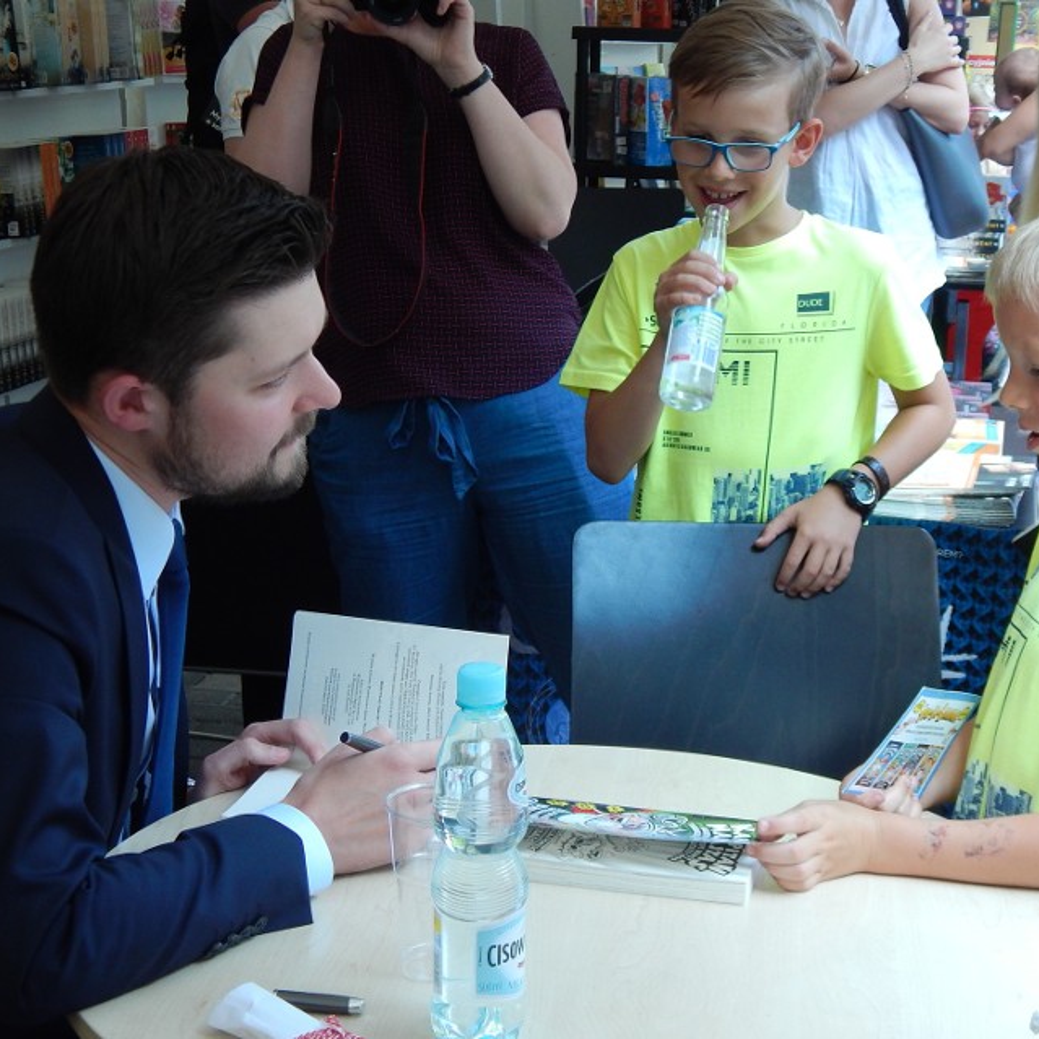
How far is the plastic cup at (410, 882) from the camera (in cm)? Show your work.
Opposite edges: (409, 785), (421, 981)
True size ≈ 16.3 cm
Apparent size = √((421 - 409)² + (981 - 785)²) = 196 px
Focal length ≈ 1460 px
Distance from the camera = focal length · true size / apparent size = 1460 · 16.3 / 196 = 121.4 cm
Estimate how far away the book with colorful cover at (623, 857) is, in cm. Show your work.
Opposite edges: (519, 845), (752, 871)
True size ≈ 20.7 cm
Apparent size = √((752 - 519)² + (871 - 845)²) = 234 px
Distance from the camera = focal length · true size / apparent size = 1460 · 20.7 / 234 = 129.2 cm
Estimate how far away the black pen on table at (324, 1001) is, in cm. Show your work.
Opposite edges: (276, 995), (364, 1003)
True size ≈ 6.7 cm
Apparent size = √((364 - 276)² + (1003 - 995)²) = 88 px
Distance from the camera = focal length · true size / apparent size = 1460 · 6.7 / 88 = 111.2 cm
